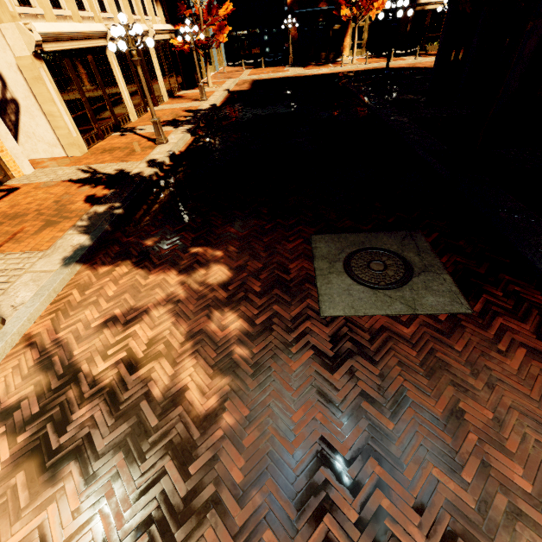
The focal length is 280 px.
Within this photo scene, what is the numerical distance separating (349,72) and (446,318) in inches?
951

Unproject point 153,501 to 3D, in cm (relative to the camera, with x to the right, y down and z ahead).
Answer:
(-107, 210, 250)

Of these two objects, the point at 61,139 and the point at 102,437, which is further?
the point at 61,139

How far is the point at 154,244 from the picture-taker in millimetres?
5671

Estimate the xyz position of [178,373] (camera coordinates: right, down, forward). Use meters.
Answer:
(-1.16, 1.28, 3.44)

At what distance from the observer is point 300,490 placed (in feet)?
8.12

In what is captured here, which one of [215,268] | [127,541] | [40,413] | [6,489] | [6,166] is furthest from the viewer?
[6,166]

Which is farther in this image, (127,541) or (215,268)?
(215,268)

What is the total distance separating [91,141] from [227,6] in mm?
14280

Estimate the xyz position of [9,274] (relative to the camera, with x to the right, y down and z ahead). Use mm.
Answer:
(-4842, 63, 5075)

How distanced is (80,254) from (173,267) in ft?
6.38

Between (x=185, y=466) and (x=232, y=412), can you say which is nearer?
(x=185, y=466)

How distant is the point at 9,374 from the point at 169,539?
3056 mm

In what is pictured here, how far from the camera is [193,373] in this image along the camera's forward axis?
342cm

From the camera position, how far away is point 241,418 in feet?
9.77

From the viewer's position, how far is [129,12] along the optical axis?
13998 mm

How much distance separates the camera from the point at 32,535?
2385 mm

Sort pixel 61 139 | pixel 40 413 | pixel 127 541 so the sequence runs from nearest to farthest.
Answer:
pixel 127 541
pixel 40 413
pixel 61 139

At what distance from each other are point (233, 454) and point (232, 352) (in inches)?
45.7

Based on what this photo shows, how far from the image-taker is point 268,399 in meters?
3.11

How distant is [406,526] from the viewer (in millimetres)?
2248

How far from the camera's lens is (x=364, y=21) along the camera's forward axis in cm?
2583

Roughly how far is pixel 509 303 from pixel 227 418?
4.03 metres
